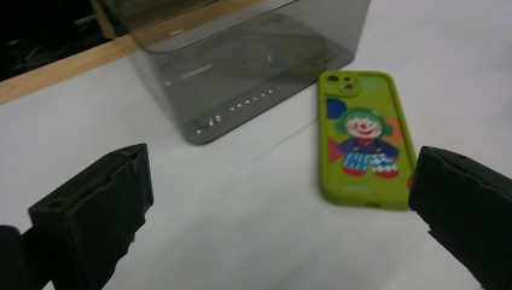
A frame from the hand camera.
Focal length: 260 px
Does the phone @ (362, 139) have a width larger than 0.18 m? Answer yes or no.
No.
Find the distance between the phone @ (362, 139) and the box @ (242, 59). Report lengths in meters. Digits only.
0.120
